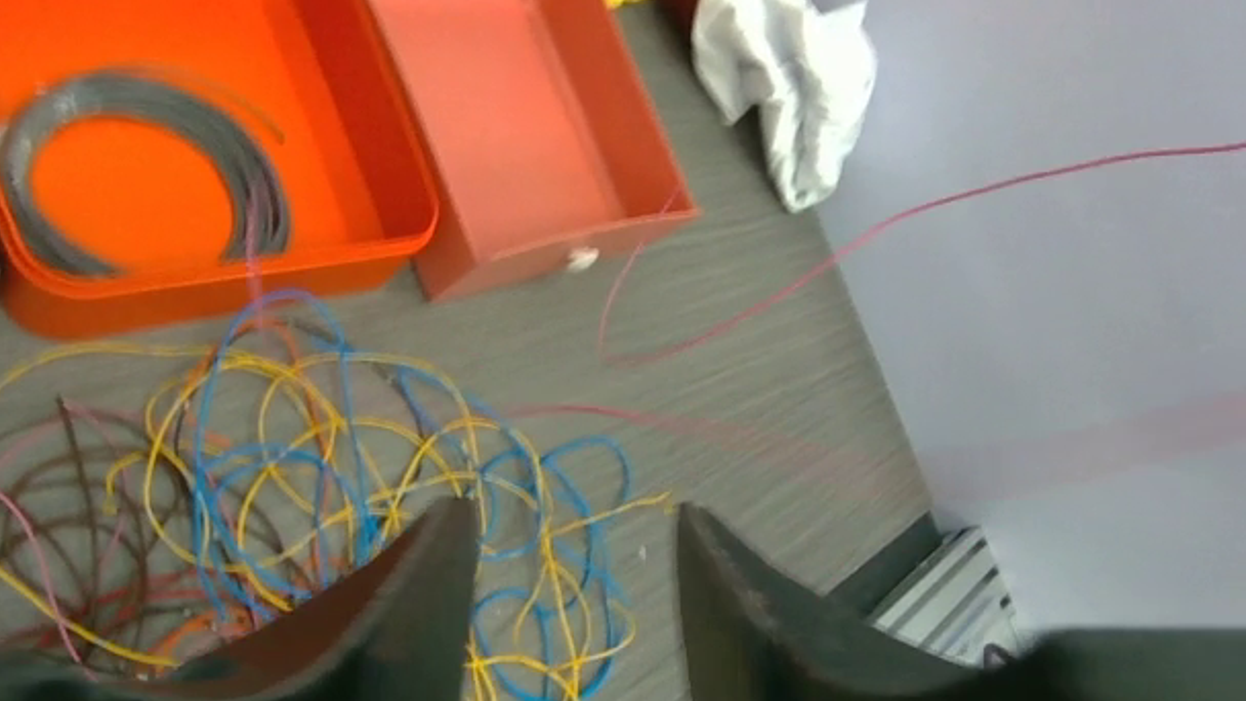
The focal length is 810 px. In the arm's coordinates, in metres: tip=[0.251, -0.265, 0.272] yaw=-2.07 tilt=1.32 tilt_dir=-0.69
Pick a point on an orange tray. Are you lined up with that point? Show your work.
Orange tray: at (251, 17)
Where the gripper would land if lowered straight down: (210, 645)
Error right in the picture ≈ -0.037 m, after correcting for the viewing angle (in raw pixels, the point is right of the landing spot)
Error up in the picture ≈ 0.322 m
Picture right, in the arm's axes = (cos(yaw), sin(yaw)) = (cos(-2.07), sin(-2.07)) = (-0.479, -0.878)
Picture up, in the arm's axes = (-sin(yaw), cos(yaw)) = (0.878, -0.479)
Move = error right · picture right + error up · picture up = -0.037 · (-0.479, -0.878) + 0.322 · (0.878, -0.479) = (0.300, -0.122) m
Target = tip + move = (0.251, -0.265) + (0.300, -0.122) = (0.551, -0.387) m
Distance to move = √(0.300² + (-0.122)²) = 0.324 m
Lined up (within 0.02 m)? 0.324 ≥ 0.02, so no
